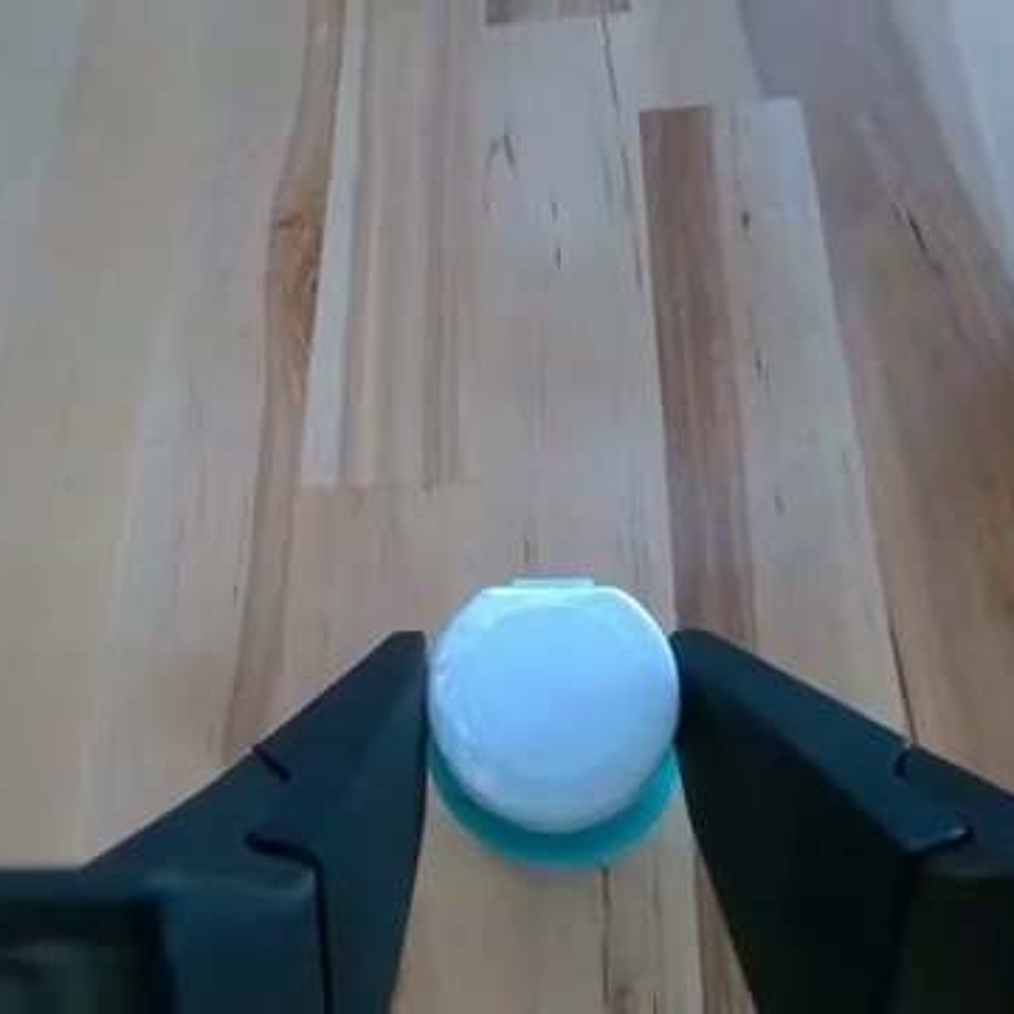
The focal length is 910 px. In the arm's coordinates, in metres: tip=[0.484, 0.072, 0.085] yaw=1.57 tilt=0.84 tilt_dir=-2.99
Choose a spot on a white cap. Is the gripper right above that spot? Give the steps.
White cap: pixel (556, 666)
Where the gripper would land: (563, 660)
Error right in the picture ~ 0.000 m
Error up in the picture ~ -0.005 m
Picture right, in the arm's axes = (cos(yaw), sin(yaw)) = (cos(1.57), sin(1.57)) = (0.001, 1.000)
Picture up, in the arm's axes = (-sin(yaw), cos(yaw)) = (-1.000, 0.001)
Move = error right * picture right + error up * picture up = 0.000 * (0.001, 1.000) + (-0.005) * (-1.000, 0.001) = (0.005, 0.000) m
New position = tip + move = (0.484, 0.072) + (0.005, 0.000) = (0.489, 0.072) m
Length of the move = sqrt(0.005**2 + 0.000**2) = 0.005 m
Lined up (within 0.02 m)? 0.005 < 0.02, so yes
